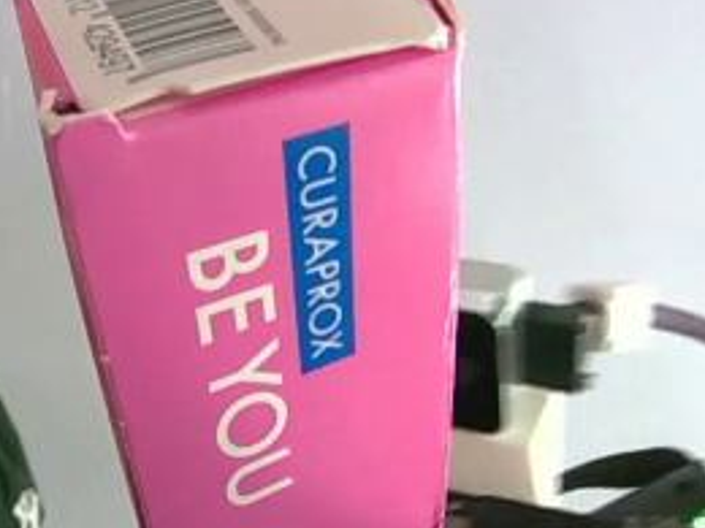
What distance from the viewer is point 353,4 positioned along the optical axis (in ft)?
0.28

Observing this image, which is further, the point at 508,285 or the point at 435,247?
the point at 508,285

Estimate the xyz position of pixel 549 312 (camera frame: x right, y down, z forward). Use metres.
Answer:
(0.049, 0.013, 0.271)

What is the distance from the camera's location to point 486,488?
0.969 feet

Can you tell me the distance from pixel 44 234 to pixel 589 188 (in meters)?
0.40

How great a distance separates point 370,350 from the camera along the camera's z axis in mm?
92

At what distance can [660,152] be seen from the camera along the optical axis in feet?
2.67

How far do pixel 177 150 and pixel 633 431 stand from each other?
824mm

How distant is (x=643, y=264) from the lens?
2.717 feet

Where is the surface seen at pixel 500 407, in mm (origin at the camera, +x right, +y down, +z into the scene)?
(39, 38, 282)

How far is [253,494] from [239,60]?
0.129 ft

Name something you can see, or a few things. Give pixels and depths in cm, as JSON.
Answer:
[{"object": "carton", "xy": [253, 350], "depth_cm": 8.7}]

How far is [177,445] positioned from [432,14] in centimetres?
4.0

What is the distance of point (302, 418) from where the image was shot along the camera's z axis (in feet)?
0.30

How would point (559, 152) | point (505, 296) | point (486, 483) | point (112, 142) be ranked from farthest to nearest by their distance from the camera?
point (559, 152) > point (486, 483) > point (505, 296) > point (112, 142)

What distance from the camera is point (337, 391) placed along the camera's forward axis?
93mm

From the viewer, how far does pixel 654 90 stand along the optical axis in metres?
0.81

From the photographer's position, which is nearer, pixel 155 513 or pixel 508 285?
pixel 155 513
